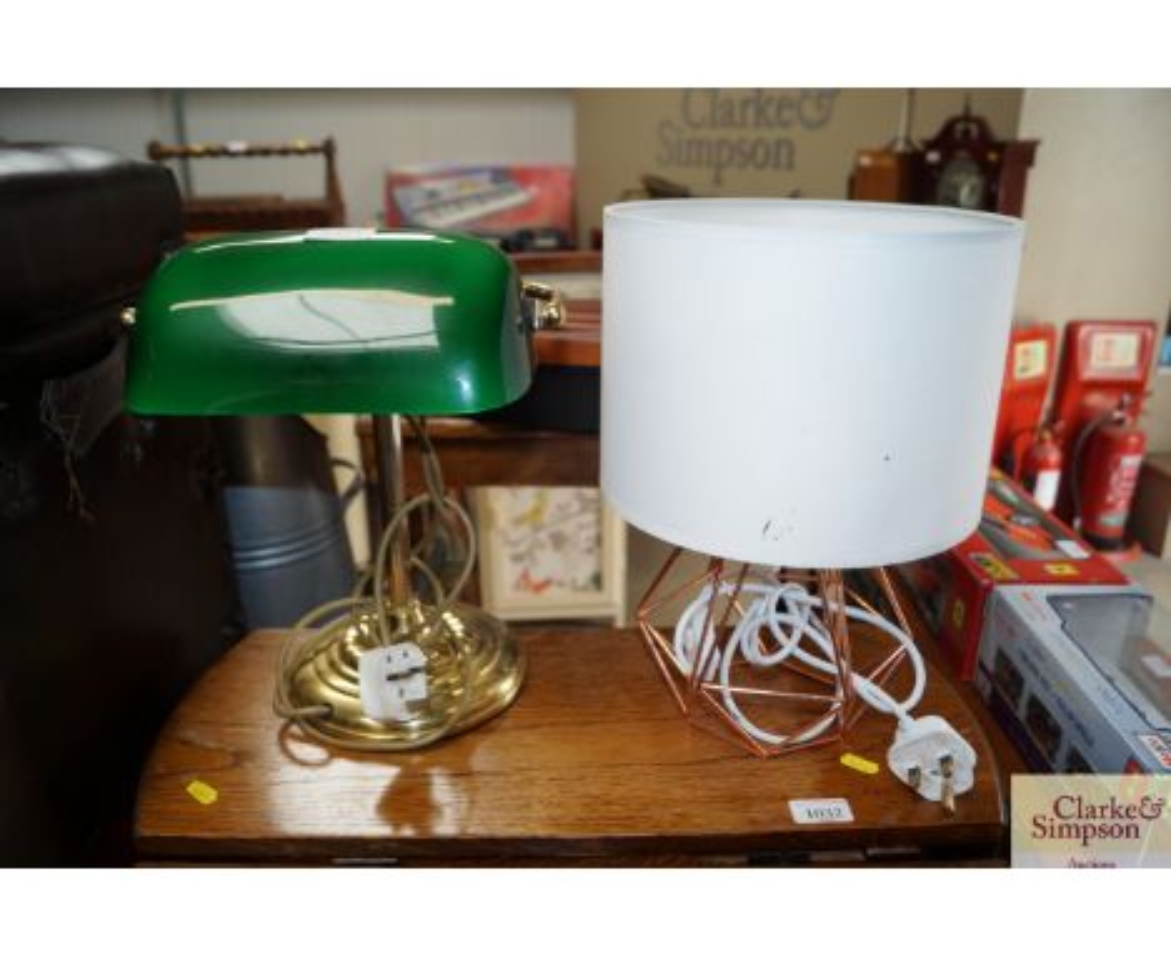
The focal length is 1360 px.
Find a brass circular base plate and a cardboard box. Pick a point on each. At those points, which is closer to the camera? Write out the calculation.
Brass circular base plate: pixel (451, 676), depth ≈ 96.8 cm
Cardboard box: pixel (999, 566), depth ≈ 113.8 cm
Depths: 96.8 < 113.8
Closer to the camera: brass circular base plate
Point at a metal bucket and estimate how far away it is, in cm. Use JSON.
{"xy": [283, 519], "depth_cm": 123.3}
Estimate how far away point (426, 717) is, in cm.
94.0
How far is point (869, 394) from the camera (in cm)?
77.9
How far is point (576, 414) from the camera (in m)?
1.12
